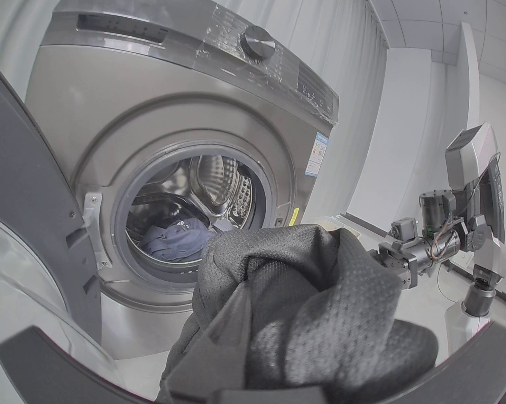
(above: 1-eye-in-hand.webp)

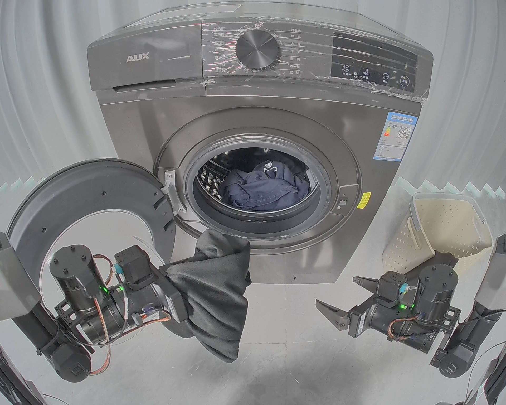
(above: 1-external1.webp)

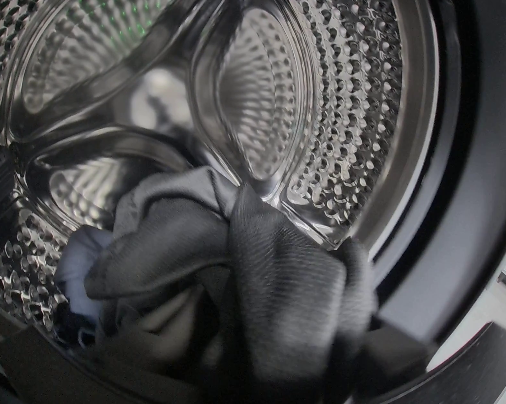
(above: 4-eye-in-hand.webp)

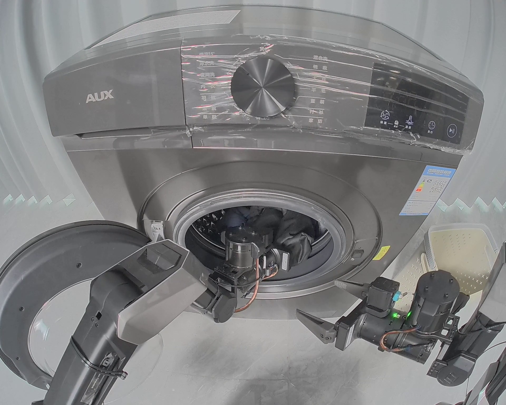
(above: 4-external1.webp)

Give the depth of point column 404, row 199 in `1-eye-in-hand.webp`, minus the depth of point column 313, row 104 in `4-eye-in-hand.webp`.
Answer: 1504 millimeters.
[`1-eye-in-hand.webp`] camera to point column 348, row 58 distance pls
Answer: 1064 millimeters.
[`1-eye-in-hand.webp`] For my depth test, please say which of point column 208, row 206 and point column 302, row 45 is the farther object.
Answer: Point column 302, row 45.
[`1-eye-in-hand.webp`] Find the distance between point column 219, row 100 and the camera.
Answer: 220 millimeters.
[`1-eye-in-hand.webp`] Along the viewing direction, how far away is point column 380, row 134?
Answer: 1852 millimeters.
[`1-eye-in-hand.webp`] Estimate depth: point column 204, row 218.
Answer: 643 millimeters.
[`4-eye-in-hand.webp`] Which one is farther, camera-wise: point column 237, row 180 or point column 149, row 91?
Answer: Point column 237, row 180.
